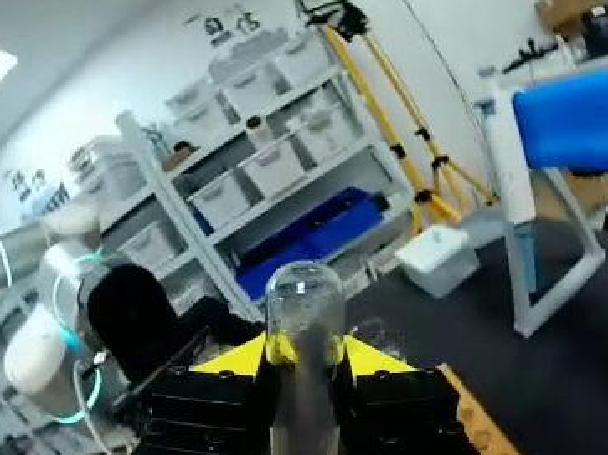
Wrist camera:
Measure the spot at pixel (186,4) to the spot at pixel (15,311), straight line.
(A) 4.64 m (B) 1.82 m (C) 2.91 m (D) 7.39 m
(C) 2.91 m
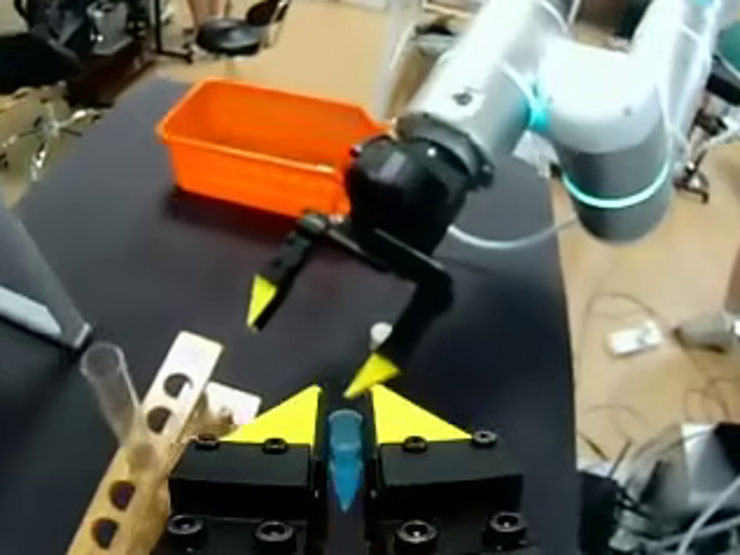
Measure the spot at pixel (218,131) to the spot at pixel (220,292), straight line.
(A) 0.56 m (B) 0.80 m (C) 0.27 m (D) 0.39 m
(C) 0.27 m
